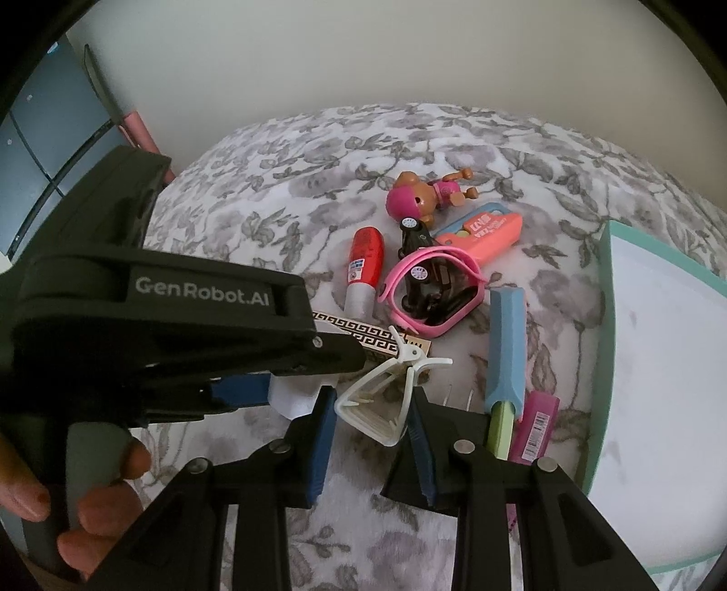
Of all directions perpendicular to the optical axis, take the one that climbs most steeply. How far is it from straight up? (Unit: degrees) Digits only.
53
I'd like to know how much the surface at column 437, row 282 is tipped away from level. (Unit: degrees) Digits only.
41
